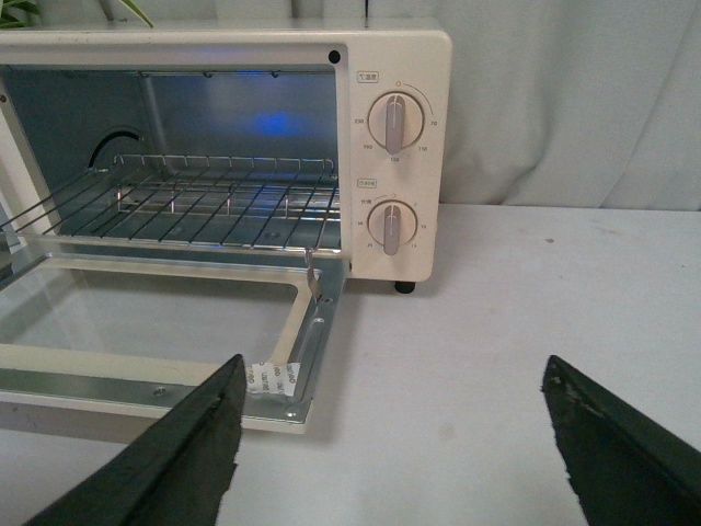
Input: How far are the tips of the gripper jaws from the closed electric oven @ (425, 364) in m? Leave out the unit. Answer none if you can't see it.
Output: none
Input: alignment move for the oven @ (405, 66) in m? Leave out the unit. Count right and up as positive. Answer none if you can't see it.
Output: (0.025, 0.044)
